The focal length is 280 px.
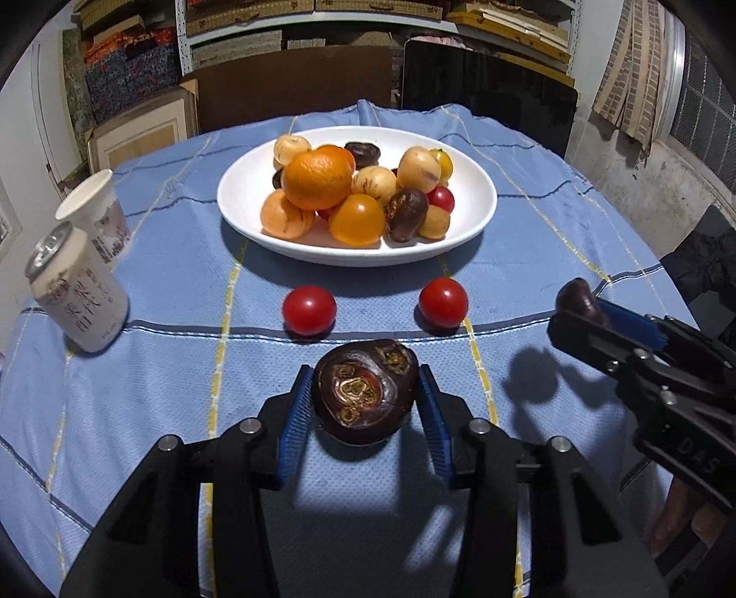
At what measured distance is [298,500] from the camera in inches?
4.32

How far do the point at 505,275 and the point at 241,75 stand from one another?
122.7 centimetres

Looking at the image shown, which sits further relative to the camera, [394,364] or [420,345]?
[420,345]

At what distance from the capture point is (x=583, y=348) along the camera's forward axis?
0.092 m

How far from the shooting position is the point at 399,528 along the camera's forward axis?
0.103 meters

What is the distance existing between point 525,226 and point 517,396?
0.619 feet

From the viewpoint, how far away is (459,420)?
3.21 inches

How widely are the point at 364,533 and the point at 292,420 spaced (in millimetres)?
78

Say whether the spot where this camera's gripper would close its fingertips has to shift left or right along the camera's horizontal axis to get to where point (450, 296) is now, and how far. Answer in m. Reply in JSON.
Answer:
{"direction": "right", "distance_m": 0.050}

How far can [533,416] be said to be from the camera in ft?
0.450

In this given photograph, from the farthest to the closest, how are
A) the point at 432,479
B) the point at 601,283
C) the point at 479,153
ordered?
the point at 479,153, the point at 601,283, the point at 432,479

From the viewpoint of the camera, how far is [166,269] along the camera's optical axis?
19.7 cm

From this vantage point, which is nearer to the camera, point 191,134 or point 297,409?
point 297,409

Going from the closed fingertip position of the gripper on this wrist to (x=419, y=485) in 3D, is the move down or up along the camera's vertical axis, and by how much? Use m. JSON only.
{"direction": "down", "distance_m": 0.055}

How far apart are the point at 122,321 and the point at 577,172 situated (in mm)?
628

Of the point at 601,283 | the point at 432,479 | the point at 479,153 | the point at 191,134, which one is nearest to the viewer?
the point at 432,479

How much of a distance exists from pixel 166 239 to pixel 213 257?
0.076 metres

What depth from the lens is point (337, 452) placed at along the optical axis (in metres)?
0.126

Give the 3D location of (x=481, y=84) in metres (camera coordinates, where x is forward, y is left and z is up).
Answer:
(1.725, -1.013, 1.874)

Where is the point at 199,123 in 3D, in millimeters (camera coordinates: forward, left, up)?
(866, 691, 760)

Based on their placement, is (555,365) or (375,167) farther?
(375,167)

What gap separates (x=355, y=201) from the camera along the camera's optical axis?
18.1 centimetres

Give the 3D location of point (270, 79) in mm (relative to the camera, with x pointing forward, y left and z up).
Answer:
(831, 377, 901)

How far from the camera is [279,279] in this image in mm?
193

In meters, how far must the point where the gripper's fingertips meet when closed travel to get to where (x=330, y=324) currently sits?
0.042

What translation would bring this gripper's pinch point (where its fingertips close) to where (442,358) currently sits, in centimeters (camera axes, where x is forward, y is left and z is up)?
(3.1, -4.7, 0.2)
